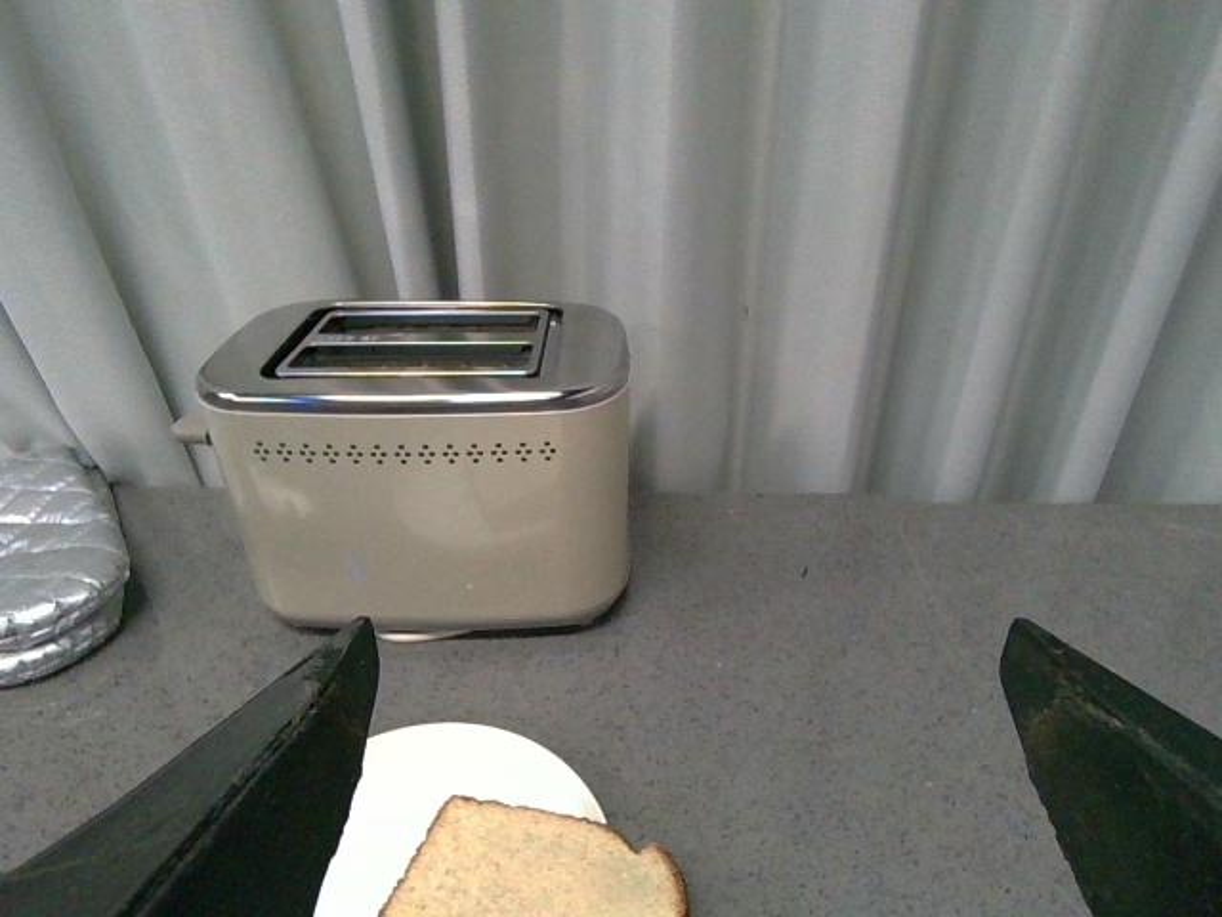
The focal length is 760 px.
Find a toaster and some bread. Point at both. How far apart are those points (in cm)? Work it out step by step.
Toaster: pixel (419, 480), depth ≈ 42.9 cm
Bread: pixel (545, 870), depth ≈ 34.0 cm
Gap across the image ≈ 19.1 cm
Depth gap = 42.9 - 34.0 = 8.9 cm
Total distance = √(gap across the image² + depth gap²) = √(19.1² + 8.9²) = 21.1 cm
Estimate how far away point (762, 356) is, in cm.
63.8
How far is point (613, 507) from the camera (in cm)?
46.7
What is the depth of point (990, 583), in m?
0.552
